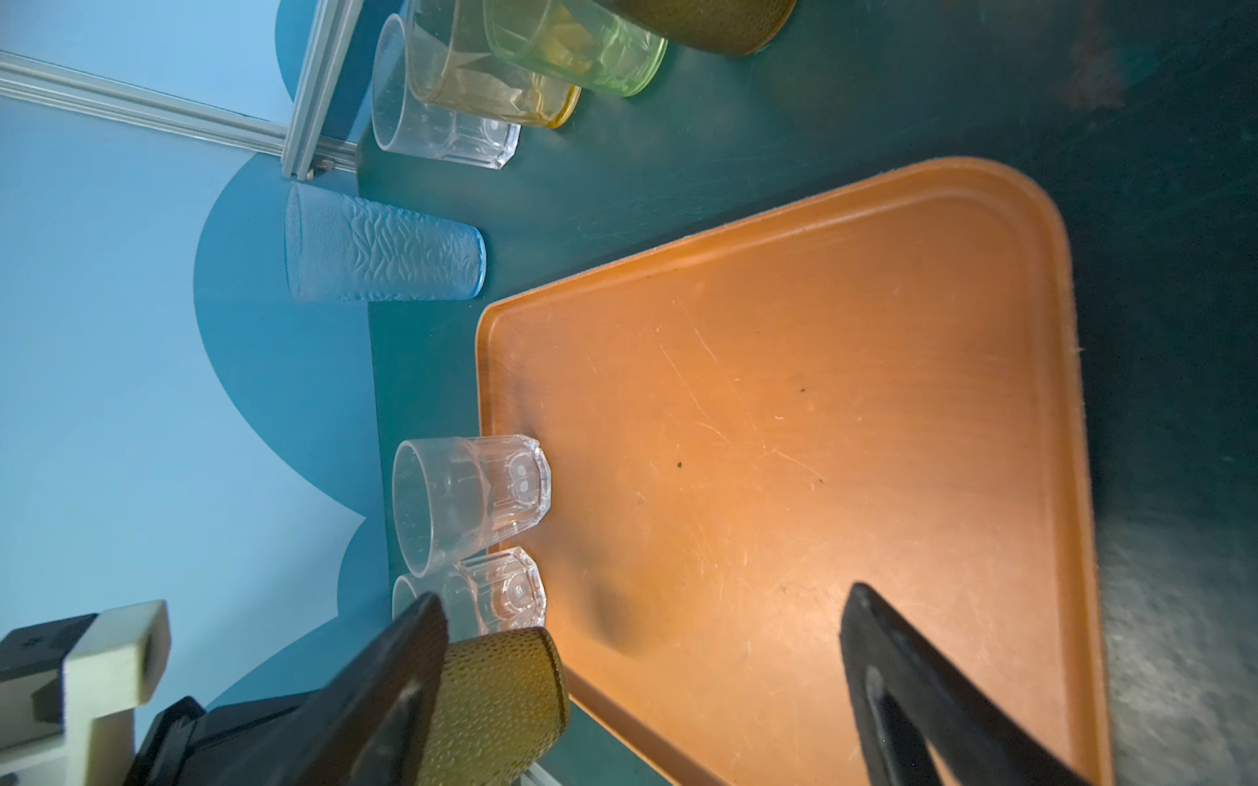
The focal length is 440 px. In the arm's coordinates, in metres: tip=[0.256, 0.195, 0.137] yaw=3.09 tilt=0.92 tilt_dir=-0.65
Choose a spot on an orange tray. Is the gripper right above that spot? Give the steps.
Orange tray: pixel (797, 399)
Spot straight below the gripper: (848, 492)
Error right in the image ~ -0.022 m
Error up in the image ~ 0.034 m
Image right, in the arm's axes = (cos(yaw), sin(yaw)) = (cos(3.09), sin(3.09)) = (-0.999, 0.052)
Image up, in the arm's axes = (-sin(yaw), cos(yaw)) = (-0.052, -0.999)
Move = error right * image right + error up * image up = -0.022 * (-0.999, 0.052) + 0.034 * (-0.052, -0.999) = (0.020, -0.035) m
New position = tip + move = (0.256, 0.195) + (0.020, -0.035) = (0.276, 0.160) m
Length of the move = sqrt(0.020**2 + (-0.035)**2) = 0.040 m
Lined up (within 0.02 m)? 0.040 >= 0.02, so no
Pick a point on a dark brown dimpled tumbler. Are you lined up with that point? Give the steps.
Dark brown dimpled tumbler: pixel (727, 28)
Spot straight below the gripper: (848, 492)
Error right in the image ~ -0.037 m
Error up in the image ~ 0.178 m
Image right, in the arm's axes = (cos(yaw), sin(yaw)) = (cos(3.09), sin(3.09)) = (-0.999, 0.052)
Image up, in the arm's axes = (-sin(yaw), cos(yaw)) = (-0.052, -0.999)
Move = error right * image right + error up * image up = -0.037 * (-0.999, 0.052) + 0.178 * (-0.052, -0.999) = (0.028, -0.180) m
New position = tip + move = (0.256, 0.195) + (0.028, -0.180) = (0.284, 0.015) m
Length of the move = sqrt(0.028**2 + (-0.180)**2) = 0.182 m
Lined up (within 0.02 m)? 0.182 >= 0.02, so no
